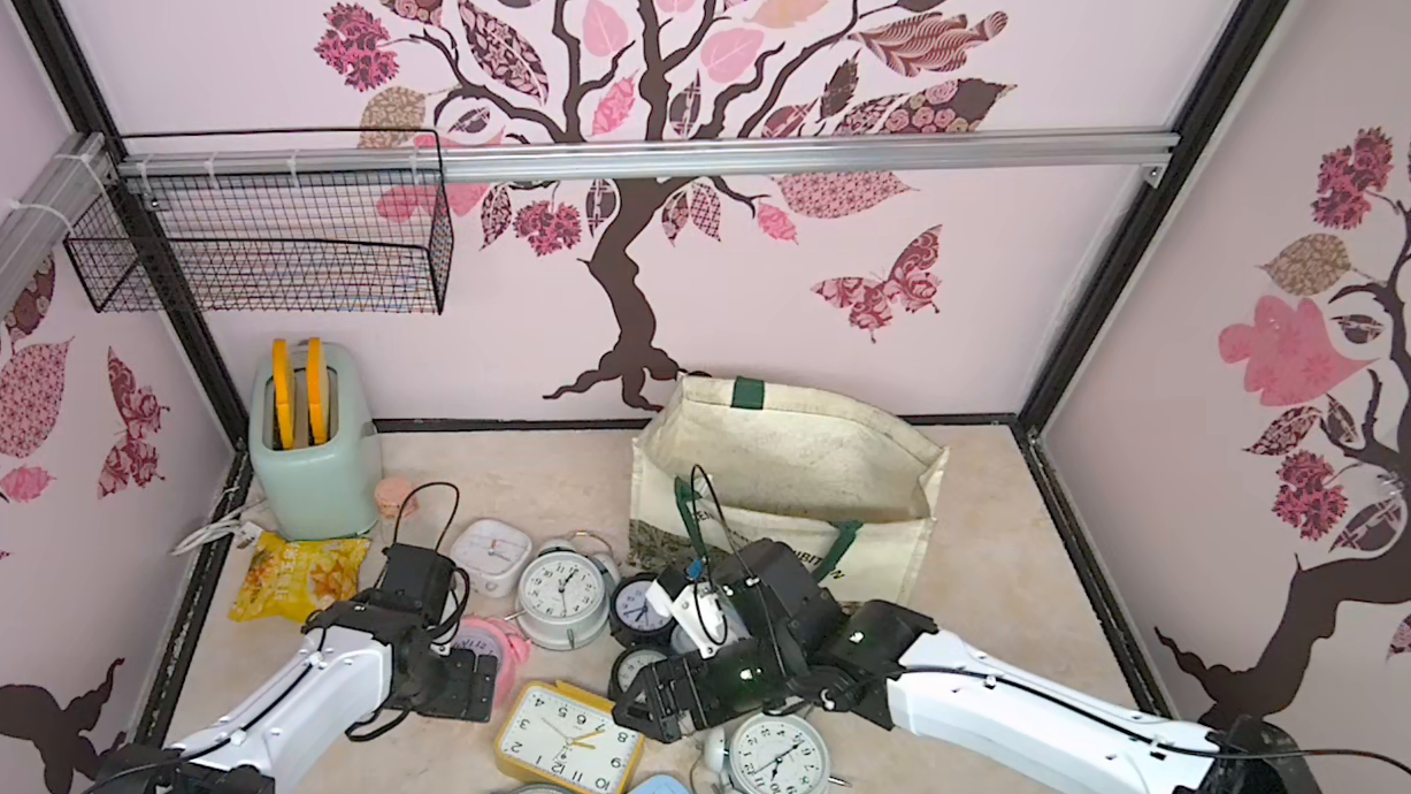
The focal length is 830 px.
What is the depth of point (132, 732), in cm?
98.6
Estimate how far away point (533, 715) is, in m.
0.918
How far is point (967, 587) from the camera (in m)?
1.052
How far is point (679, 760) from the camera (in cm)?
90.8
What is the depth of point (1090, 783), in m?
0.482
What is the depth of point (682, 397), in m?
0.974
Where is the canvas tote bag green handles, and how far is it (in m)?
(728, 466), 1.040 m
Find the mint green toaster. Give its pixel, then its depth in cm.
(331, 493), 101.9 cm
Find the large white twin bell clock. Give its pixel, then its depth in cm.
(773, 766), 86.3 cm
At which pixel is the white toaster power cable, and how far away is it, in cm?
(219, 526), 107.7 cm
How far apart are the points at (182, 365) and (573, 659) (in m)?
0.661
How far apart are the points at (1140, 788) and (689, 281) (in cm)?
82.4
